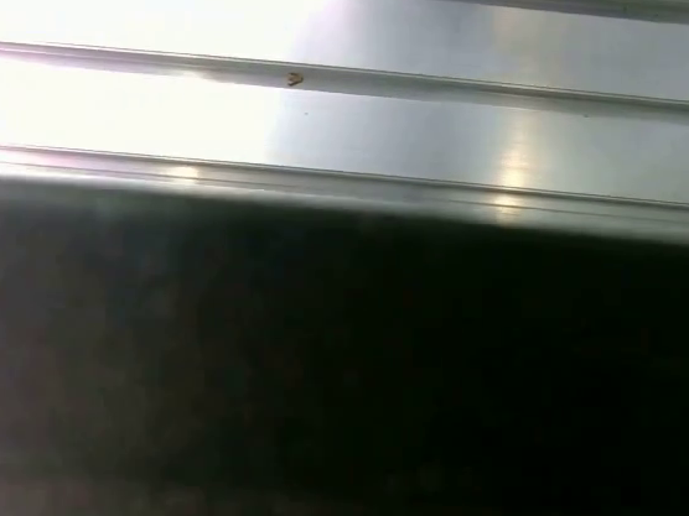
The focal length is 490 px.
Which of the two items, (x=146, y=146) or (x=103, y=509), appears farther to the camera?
(x=103, y=509)

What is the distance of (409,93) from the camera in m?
0.197

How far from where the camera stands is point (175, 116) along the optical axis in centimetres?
19.0

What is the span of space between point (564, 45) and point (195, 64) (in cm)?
14.6

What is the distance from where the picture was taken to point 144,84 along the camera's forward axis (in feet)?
0.620

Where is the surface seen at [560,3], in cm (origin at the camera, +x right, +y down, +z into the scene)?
(8.6, -10.1, 20.1)

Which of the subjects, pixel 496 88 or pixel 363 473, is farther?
pixel 363 473

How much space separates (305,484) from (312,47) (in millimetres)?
188

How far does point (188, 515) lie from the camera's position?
21.5 centimetres

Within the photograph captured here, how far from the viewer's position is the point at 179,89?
190 mm

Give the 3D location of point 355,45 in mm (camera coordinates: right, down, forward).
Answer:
(4, -83, 195)

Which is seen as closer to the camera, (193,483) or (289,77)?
(289,77)

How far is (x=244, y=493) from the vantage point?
8.56 inches

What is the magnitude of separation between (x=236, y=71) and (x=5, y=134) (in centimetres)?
9.2

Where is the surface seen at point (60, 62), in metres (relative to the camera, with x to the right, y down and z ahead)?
(-0.110, -0.076, 0.186)

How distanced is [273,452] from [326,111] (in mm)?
150

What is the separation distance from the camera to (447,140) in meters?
0.197

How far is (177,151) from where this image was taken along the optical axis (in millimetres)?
189

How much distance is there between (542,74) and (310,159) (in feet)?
0.320

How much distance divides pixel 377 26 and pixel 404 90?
0.027 m

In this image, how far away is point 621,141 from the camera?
0.201 m
